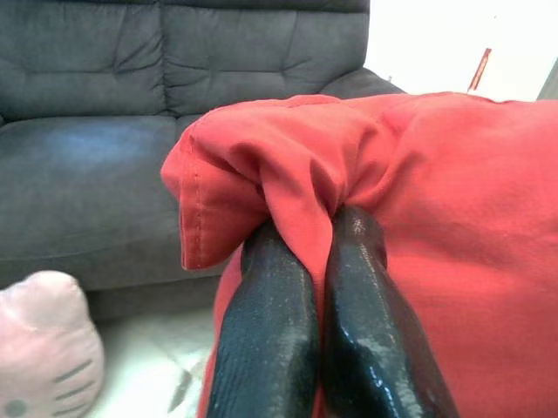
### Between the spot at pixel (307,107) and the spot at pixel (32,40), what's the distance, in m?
About 1.153 m apart.

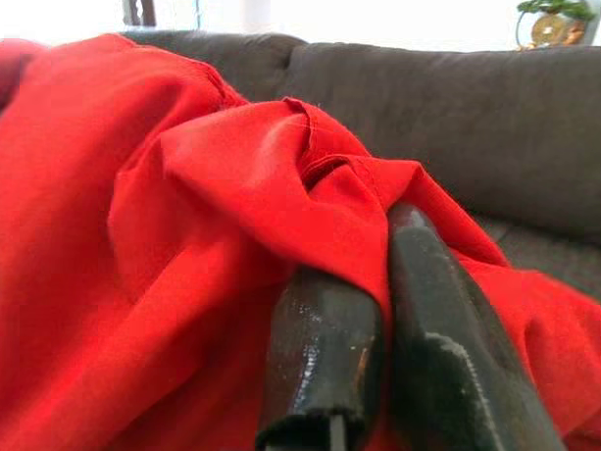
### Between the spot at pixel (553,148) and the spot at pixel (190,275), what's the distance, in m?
About 0.472 m apart.

